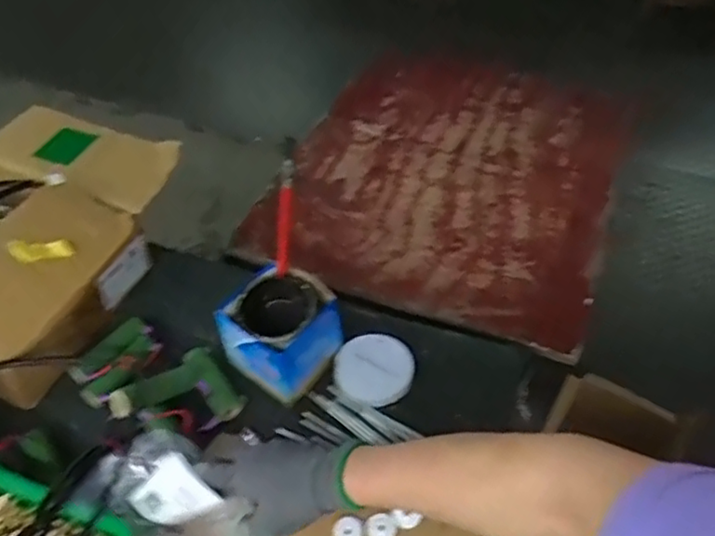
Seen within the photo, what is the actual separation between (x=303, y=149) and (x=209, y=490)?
67.8cm

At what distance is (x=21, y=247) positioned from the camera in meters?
0.70

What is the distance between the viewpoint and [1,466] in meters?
0.58

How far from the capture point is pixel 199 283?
0.82 m

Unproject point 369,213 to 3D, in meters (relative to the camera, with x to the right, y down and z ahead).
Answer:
(0.017, -0.081, 0.943)

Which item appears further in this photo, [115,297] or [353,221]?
[353,221]

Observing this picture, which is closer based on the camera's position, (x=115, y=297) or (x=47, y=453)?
(x=47, y=453)

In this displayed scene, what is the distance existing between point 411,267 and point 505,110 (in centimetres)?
38.4

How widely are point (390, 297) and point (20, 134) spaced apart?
1.790 feet

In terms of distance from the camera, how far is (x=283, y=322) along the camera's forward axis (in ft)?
2.31

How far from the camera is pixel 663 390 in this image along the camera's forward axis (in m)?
1.99

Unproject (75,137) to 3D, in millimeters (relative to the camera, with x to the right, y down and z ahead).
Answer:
(-387, -180, 873)

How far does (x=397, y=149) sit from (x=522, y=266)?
290 millimetres

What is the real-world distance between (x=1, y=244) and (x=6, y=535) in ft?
1.01

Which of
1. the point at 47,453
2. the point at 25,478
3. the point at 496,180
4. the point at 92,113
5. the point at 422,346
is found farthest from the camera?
the point at 92,113

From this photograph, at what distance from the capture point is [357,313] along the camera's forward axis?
2.515ft

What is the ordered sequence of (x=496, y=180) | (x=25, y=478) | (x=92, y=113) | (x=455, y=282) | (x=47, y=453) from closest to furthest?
(x=25, y=478)
(x=47, y=453)
(x=455, y=282)
(x=496, y=180)
(x=92, y=113)

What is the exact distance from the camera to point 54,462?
64.1cm

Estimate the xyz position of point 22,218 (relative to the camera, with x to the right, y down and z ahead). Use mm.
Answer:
(-381, -57, 724)

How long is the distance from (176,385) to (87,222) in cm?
23.0

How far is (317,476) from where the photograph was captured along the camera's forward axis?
52.2 cm

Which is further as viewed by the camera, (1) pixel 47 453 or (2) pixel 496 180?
(2) pixel 496 180

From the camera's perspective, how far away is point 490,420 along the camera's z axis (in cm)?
71.5
